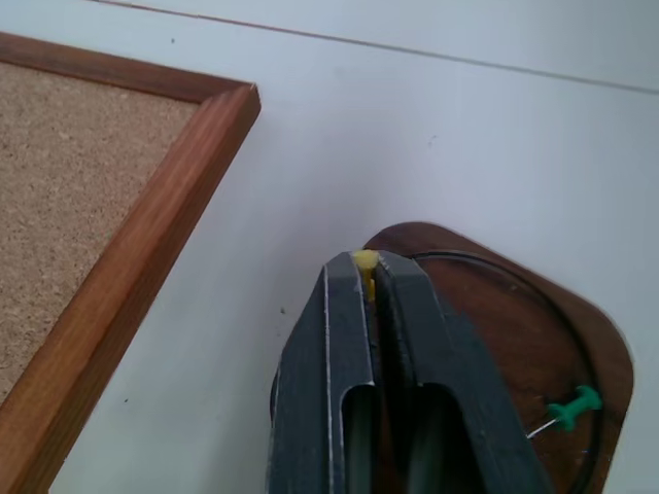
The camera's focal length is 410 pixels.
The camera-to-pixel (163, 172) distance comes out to 16.3 cm.
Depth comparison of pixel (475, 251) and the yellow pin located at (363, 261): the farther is pixel (475, 251).
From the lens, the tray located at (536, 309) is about 13.4 cm away.
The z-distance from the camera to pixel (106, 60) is 20.3 cm.
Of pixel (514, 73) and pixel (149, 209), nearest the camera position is pixel (149, 209).
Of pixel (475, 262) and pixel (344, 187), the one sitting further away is pixel (344, 187).
